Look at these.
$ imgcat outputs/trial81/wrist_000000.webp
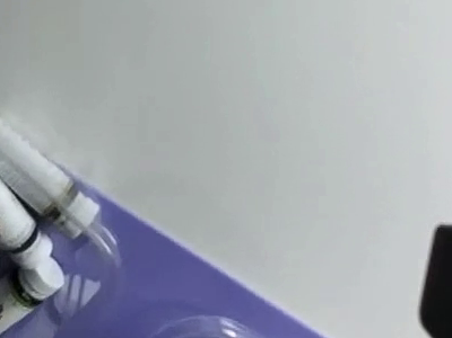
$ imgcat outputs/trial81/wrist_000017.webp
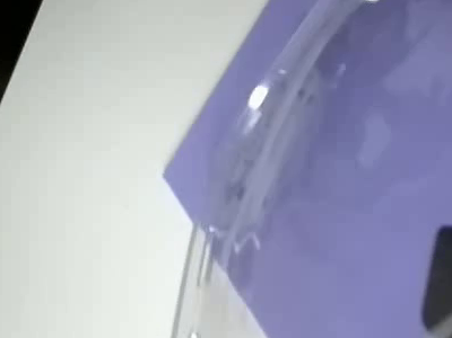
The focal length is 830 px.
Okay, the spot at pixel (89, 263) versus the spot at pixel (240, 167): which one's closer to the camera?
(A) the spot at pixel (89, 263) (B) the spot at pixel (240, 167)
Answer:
B
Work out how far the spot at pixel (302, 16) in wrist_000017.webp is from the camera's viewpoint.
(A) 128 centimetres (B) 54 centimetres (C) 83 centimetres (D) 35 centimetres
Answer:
D
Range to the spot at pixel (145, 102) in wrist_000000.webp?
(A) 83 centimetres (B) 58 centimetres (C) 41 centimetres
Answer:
C
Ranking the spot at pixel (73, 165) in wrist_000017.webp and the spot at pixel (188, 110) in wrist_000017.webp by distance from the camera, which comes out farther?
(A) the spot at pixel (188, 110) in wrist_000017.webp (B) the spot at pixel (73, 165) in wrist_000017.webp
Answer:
B
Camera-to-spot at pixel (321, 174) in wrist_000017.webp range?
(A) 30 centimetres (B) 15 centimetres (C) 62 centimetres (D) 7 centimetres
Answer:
A
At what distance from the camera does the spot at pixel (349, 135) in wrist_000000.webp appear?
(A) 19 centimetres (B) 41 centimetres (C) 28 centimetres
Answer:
B
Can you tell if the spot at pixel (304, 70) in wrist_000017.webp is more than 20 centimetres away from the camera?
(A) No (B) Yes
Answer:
B
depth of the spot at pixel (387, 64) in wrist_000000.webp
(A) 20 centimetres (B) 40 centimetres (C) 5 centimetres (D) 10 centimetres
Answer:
B
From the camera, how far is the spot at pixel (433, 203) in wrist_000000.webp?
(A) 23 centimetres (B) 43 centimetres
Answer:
B
